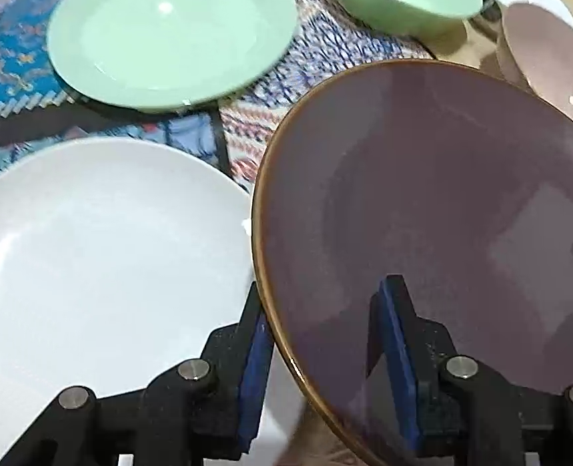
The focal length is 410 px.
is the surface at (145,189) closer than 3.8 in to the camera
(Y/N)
N

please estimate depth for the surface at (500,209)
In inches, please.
5.9

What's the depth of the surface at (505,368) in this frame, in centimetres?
12.1

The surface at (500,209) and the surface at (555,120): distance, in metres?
0.067

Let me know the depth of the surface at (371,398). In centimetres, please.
10.4

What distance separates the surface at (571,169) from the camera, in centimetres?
16.4

